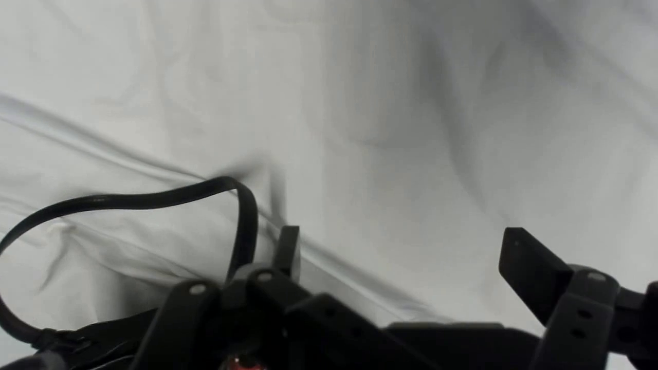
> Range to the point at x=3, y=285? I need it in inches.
16.0 inches
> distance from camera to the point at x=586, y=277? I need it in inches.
4.5 inches
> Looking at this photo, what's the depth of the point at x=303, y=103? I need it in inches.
11.6 inches
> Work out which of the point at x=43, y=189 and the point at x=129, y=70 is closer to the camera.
the point at x=129, y=70
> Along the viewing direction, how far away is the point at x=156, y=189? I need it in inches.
13.4 inches
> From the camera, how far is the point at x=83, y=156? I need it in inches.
13.3 inches
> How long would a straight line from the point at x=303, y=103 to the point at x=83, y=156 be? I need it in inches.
8.2 inches
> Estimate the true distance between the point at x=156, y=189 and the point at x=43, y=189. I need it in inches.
4.5 inches
